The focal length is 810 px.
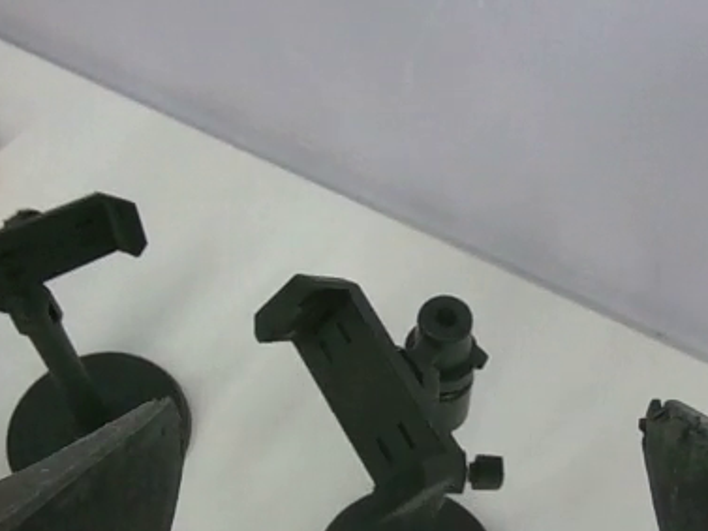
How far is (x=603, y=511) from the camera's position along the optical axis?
49.3 centimetres

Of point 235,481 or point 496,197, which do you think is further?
point 496,197

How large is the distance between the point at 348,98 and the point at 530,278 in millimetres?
192

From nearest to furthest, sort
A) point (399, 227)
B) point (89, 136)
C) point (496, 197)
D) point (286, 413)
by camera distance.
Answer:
point (286, 413)
point (496, 197)
point (399, 227)
point (89, 136)

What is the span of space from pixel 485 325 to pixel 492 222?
82 mm

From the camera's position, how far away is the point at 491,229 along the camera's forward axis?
61.9cm

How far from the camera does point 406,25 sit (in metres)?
0.533

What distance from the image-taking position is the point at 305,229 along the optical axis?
25.26 inches

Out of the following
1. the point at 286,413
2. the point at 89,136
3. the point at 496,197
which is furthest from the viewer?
the point at 89,136

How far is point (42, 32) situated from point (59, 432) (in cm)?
40.8

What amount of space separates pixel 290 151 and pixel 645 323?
0.316 meters

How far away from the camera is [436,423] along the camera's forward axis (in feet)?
0.770

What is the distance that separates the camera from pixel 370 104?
1.966ft

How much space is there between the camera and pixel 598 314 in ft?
1.934

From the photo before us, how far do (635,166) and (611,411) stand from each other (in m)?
0.166

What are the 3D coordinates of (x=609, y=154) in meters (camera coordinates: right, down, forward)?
(0.164, -0.071, 0.513)

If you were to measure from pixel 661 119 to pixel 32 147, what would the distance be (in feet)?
1.628

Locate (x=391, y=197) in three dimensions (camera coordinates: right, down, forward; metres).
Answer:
(0.032, -0.053, 0.655)

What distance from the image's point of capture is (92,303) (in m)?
0.596

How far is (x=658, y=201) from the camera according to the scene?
0.515 metres

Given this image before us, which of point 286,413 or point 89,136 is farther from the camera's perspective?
point 89,136

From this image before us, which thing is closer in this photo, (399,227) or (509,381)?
(509,381)

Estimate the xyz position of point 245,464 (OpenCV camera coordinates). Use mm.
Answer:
(-68, 127, 517)
